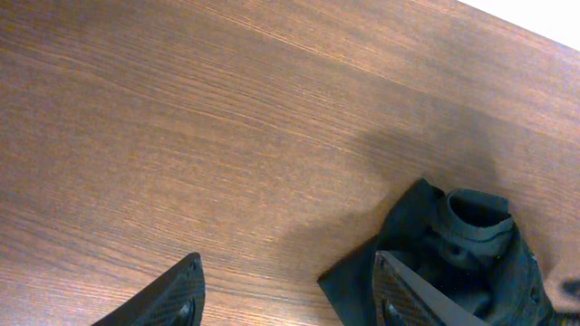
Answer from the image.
**Question:** State the distance between the gripper fingertips and the black fabric at <451, 235>.
1. 2.2 inches 2. 9.7 inches 3. 4.7 inches
**Answer:** 2. 9.7 inches

